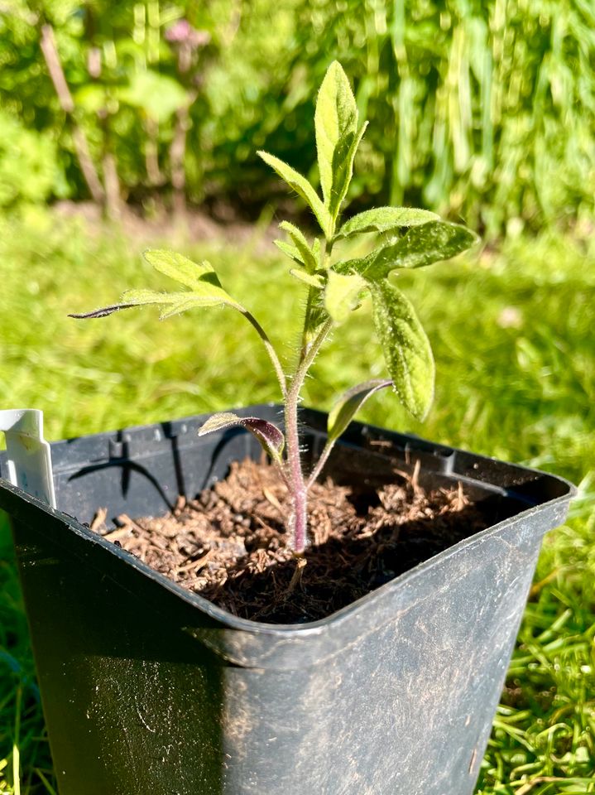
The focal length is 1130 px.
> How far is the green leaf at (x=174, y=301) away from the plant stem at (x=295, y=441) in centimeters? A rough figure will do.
About 5 centimeters.
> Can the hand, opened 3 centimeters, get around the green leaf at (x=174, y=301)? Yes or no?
Yes.
